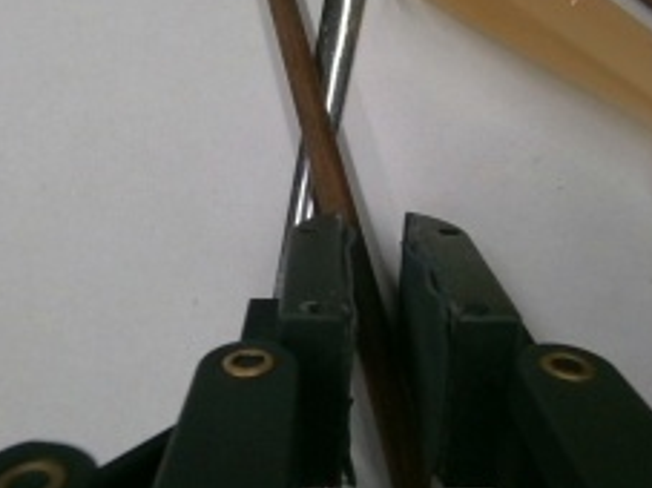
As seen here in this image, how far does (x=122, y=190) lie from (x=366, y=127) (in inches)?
1.92

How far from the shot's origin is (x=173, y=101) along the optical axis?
12.4cm

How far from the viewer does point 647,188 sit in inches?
4.47

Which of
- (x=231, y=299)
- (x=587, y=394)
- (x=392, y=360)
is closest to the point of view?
(x=587, y=394)

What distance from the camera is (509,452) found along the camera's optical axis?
0.237 feet

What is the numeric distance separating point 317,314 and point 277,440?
1.8cm

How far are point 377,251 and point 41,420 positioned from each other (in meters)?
0.07

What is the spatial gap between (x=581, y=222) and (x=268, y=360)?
2.73 inches

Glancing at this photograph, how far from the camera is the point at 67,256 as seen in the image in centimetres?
11.7

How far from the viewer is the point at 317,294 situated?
0.08 metres

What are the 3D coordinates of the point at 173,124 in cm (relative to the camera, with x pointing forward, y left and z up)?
(12.2, 3.0, 2.4)

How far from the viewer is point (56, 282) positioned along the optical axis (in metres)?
0.12

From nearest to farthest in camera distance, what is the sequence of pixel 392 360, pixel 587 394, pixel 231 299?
pixel 587 394
pixel 392 360
pixel 231 299

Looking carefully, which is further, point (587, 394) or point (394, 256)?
point (394, 256)

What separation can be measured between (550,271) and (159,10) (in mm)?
94

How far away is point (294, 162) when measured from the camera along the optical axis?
0.390 ft

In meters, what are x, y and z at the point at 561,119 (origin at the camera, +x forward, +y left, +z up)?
(0.118, -0.044, 0.024)

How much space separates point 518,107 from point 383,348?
2.22 inches

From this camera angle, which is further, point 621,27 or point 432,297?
point 621,27

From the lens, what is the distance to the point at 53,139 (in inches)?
4.86

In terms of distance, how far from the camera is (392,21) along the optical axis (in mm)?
125

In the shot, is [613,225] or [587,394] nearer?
[587,394]

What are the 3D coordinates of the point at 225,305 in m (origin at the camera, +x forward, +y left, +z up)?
(0.113, 0.018, -0.011)
